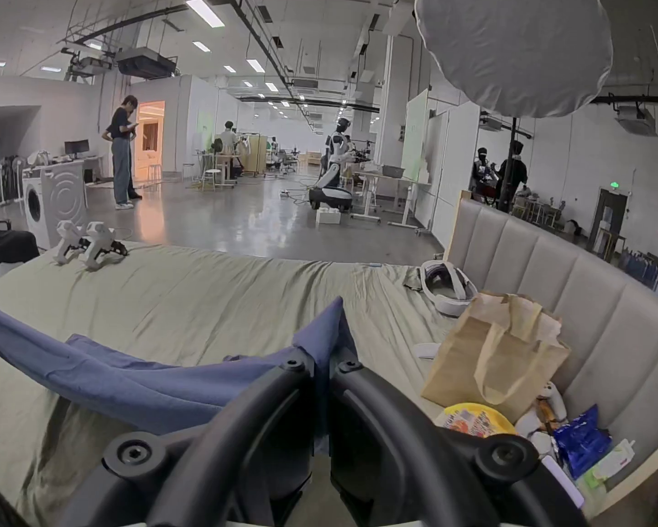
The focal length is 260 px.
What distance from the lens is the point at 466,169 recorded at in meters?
2.38

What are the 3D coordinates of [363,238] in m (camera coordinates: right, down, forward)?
(0.435, -0.309, 3.199)

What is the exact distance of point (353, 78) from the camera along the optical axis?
6143mm

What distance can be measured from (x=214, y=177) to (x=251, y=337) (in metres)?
5.45

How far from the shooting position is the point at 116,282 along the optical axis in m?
0.72

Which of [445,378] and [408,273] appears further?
[408,273]

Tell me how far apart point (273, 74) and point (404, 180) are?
5584 mm

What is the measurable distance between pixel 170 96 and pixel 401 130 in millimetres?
6191

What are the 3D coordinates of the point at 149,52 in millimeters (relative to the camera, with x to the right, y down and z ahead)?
(-4332, -4991, 3805)

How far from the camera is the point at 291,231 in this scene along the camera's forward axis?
3.17 meters

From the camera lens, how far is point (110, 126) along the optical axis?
256.0cm

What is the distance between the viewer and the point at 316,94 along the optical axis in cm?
640.2

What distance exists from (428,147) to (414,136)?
0.28 meters

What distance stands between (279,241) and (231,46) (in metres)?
6.43

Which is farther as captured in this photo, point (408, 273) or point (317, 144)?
point (317, 144)

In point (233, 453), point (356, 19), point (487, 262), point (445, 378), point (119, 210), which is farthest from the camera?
point (356, 19)

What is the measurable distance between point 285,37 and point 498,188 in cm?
663.5

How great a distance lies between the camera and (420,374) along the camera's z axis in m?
0.57

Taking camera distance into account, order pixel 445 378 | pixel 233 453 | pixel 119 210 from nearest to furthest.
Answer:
1. pixel 233 453
2. pixel 445 378
3. pixel 119 210

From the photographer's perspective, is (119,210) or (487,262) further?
(119,210)

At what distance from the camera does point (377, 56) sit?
5257mm

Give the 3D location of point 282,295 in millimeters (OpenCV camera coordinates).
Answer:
(-151, 107, 837)

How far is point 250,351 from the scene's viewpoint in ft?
1.92
